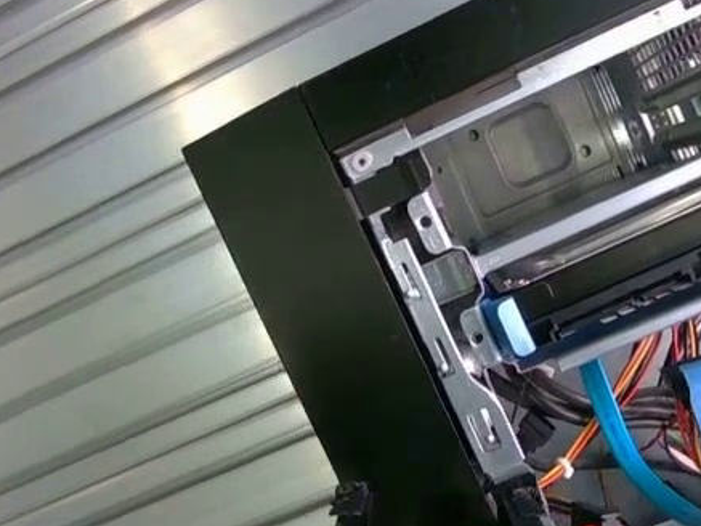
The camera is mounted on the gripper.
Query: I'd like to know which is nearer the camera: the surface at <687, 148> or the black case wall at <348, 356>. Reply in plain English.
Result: The black case wall at <348, 356>, I think.
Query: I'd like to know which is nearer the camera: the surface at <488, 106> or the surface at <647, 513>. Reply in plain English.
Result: The surface at <488, 106>, I think.
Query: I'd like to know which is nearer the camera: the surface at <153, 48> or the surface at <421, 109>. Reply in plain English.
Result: The surface at <421, 109>, I think.
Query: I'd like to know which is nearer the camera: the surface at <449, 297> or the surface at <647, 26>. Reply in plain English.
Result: The surface at <647, 26>, I think.
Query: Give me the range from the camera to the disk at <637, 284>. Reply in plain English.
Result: Close to 177 mm.
